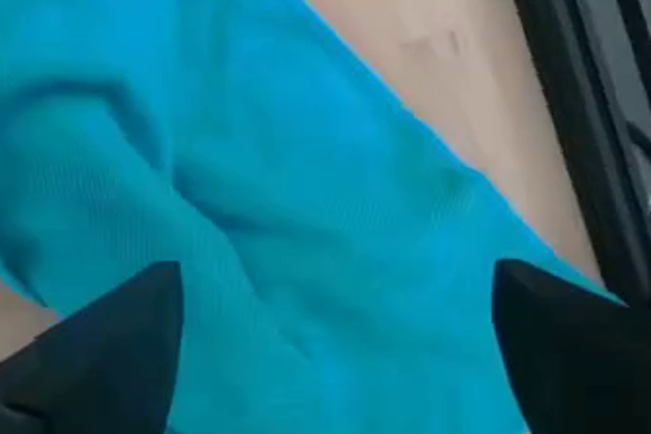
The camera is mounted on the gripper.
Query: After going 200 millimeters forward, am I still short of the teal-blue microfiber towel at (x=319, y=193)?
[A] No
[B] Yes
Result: A
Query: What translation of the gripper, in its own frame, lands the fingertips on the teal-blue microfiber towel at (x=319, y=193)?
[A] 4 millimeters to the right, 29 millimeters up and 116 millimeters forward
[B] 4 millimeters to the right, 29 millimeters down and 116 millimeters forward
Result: B
